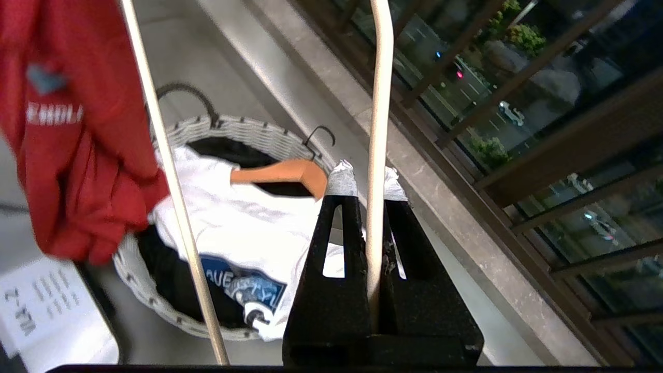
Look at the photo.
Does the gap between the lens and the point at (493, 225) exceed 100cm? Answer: No
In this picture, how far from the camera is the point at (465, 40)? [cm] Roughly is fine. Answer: The point at (465, 40) sits about 64cm away.
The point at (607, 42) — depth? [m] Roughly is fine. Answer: Roughly 0.51m from the viewpoint.
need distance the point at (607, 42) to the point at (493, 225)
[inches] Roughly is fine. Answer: Estimated: 16in.
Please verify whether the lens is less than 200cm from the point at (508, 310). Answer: Yes
